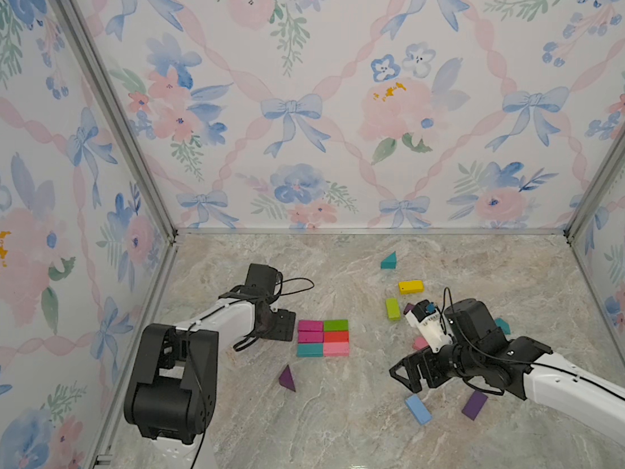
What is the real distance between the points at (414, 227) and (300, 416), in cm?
65.6
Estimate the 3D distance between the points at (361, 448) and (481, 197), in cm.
74.3
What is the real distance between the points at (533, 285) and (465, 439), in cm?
47.1
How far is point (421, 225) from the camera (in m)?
1.27
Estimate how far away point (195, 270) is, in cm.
114.7
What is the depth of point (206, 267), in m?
1.15
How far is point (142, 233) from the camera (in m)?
1.14
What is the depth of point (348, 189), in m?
1.16
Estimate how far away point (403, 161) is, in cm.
109.3
